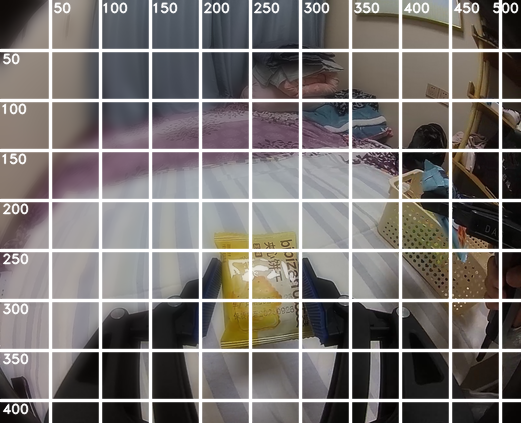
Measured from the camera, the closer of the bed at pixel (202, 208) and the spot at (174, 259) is the spot at (174, 259).
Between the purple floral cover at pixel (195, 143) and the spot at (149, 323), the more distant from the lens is the purple floral cover at pixel (195, 143).
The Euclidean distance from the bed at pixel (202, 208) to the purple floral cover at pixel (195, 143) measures 552 mm.
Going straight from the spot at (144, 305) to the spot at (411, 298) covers 392 mm.
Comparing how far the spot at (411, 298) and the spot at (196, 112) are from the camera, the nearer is the spot at (411, 298).
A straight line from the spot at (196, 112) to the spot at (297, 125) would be 692 mm long.
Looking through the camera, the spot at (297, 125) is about 1051 mm away.
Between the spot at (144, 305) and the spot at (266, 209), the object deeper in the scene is the spot at (266, 209).
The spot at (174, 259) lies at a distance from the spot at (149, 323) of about 239 mm.
